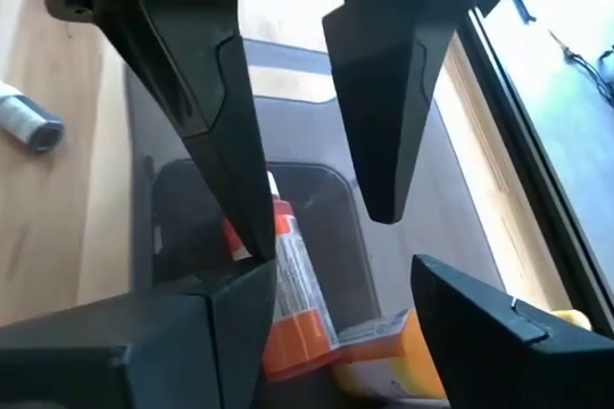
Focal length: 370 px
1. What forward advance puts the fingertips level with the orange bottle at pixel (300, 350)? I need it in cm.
2.2 cm.
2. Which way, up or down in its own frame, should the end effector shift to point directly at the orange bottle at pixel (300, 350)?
Down.
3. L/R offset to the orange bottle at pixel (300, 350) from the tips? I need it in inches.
0.6 in left.
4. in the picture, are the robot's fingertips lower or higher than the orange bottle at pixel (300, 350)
Higher.
